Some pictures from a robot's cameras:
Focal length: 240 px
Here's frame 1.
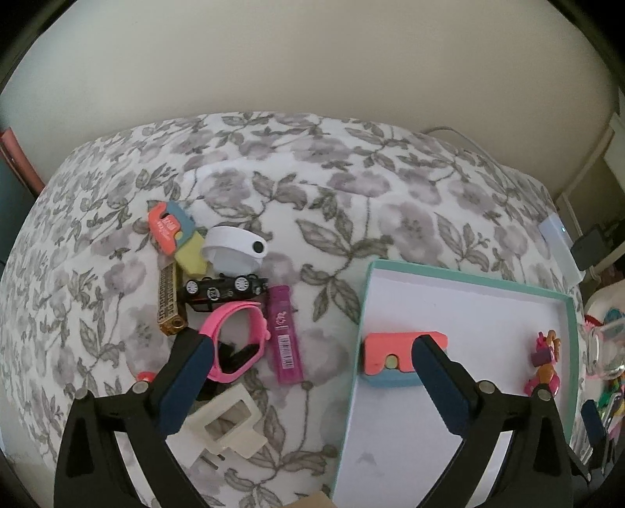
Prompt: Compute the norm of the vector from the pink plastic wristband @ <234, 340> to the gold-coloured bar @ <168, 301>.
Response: Measured in 3D, the distance from the pink plastic wristband @ <234, 340> to the gold-coloured bar @ <168, 301> is 2.5 in.

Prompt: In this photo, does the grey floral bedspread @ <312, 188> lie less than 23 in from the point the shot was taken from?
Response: Yep

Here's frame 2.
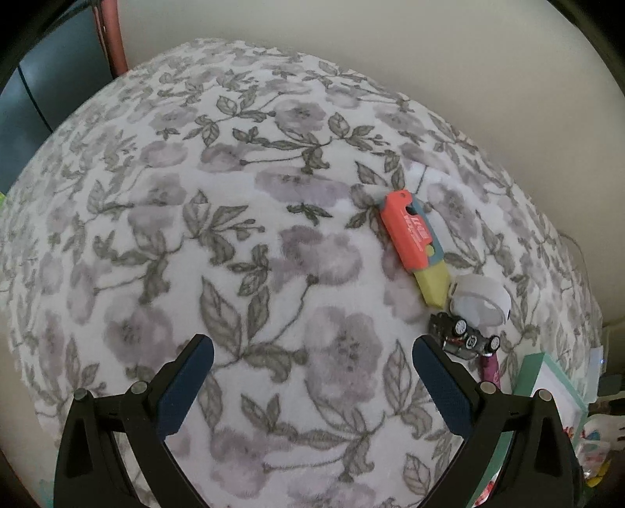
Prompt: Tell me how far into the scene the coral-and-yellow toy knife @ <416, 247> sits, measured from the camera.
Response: The coral-and-yellow toy knife @ <416, 247> is at a depth of 7.0 in.

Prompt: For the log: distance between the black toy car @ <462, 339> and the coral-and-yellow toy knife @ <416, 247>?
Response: The actual distance between the black toy car @ <462, 339> and the coral-and-yellow toy knife @ <416, 247> is close to 3.2 in.

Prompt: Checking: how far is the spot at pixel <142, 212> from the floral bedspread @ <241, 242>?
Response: Measured in 3D, the distance from the spot at pixel <142, 212> to the floral bedspread @ <241, 242> is 4.2 in.

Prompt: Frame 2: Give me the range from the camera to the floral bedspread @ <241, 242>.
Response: In camera coordinates, the floral bedspread @ <241, 242> has a depth of 7.1 in.

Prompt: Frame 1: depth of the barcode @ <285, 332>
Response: Looking through the camera, the barcode @ <285, 332> is about 7.1 in away.

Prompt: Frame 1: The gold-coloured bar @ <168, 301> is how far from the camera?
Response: In camera coordinates, the gold-coloured bar @ <168, 301> has a depth of 6.4 in.

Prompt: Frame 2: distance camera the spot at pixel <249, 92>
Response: The z-distance from the camera to the spot at pixel <249, 92> is 10.0 in.

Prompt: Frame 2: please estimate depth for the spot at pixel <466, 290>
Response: In camera coordinates, the spot at pixel <466, 290> has a depth of 6.4 in.

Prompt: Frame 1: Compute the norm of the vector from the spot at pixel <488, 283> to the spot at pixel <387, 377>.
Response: The actual distance between the spot at pixel <488, 283> and the spot at pixel <387, 377> is close to 5.2 in.

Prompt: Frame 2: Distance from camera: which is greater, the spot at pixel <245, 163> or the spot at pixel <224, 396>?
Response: When the spot at pixel <245, 163> and the spot at pixel <224, 396> are compared by camera distance, the farther is the spot at pixel <245, 163>.

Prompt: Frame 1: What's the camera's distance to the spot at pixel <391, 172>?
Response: From the lens, the spot at pixel <391, 172> is about 10.5 in away.

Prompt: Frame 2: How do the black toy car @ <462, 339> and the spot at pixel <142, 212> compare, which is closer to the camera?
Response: Between the spot at pixel <142, 212> and the black toy car @ <462, 339>, the nearer to the camera turns out to be the black toy car @ <462, 339>.

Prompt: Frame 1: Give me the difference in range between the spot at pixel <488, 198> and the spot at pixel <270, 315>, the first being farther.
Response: Relative to the spot at pixel <270, 315>, the spot at pixel <488, 198> is further back by 2.7 in.

